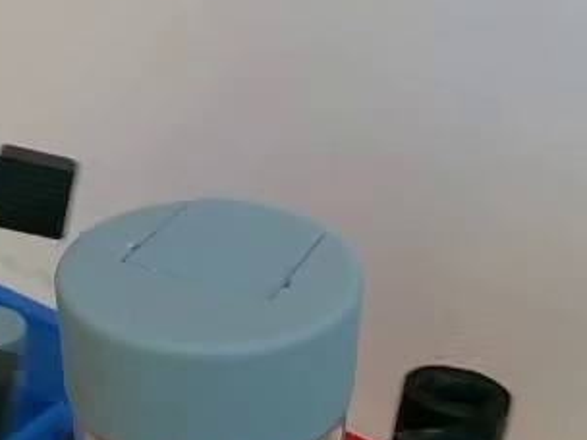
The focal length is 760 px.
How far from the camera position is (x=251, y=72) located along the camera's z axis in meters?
0.507

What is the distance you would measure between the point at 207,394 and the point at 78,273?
27mm

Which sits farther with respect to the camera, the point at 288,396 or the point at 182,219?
the point at 182,219

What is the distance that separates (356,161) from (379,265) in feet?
0.233

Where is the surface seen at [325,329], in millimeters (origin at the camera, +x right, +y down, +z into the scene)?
(4, 15, 105)

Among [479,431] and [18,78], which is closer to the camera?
[479,431]

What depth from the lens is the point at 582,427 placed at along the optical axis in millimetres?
485

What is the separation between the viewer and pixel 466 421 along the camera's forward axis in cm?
32.8

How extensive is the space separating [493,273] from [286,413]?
0.394 metres

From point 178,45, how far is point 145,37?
0.029 meters

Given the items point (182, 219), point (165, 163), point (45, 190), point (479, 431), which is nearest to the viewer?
point (182, 219)

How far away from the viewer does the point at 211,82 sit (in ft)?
1.717

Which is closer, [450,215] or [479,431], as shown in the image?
[479,431]

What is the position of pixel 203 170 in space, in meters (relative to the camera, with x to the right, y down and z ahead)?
(-0.066, -0.036, 0.549)

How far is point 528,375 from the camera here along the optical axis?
0.489 meters

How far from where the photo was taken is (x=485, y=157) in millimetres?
458

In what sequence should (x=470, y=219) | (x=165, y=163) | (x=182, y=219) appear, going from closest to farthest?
1. (x=182, y=219)
2. (x=470, y=219)
3. (x=165, y=163)

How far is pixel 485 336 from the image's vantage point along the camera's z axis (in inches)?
19.43

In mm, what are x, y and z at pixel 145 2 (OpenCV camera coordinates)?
(-104, -153, 527)

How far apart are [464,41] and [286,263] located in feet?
1.167

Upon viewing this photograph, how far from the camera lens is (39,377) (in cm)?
49.9

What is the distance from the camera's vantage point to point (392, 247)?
1.648ft

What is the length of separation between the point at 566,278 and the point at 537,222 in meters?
0.036
